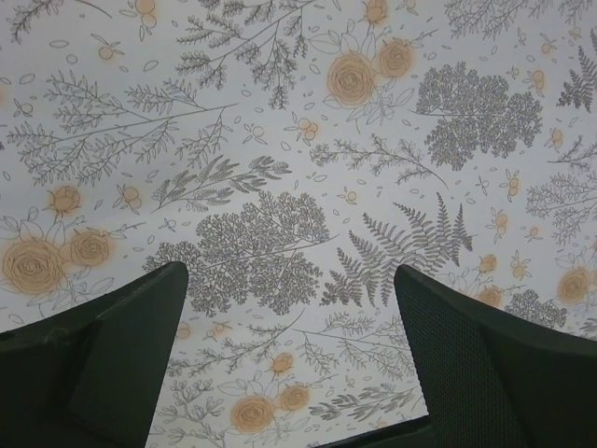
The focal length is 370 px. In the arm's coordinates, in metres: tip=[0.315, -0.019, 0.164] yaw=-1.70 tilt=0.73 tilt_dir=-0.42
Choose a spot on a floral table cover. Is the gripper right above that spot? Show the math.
Floral table cover: at (295, 148)
Where the gripper would land: (244, 216)
Offset right in the picture ≈ 0.042 m
Offset up in the picture ≈ 0.053 m
Picture right, in the arm's axes = (cos(yaw), sin(yaw)) = (cos(-1.70), sin(-1.70)) = (-0.129, -0.992)
Picture up, in the arm's axes = (-sin(yaw), cos(yaw)) = (0.992, -0.129)
Move = offset right * picture right + offset up * picture up = 0.042 * (-0.129, -0.992) + 0.053 * (0.992, -0.129) = (0.047, -0.049) m
New position = tip + move = (0.315, -0.019) + (0.047, -0.049) = (0.362, -0.068) m
Distance to move = sqrt(0.047^2 + (-0.049)^2) = 0.068 m
Lined up (within 0.02 m)? 0.068 >= 0.02, so no
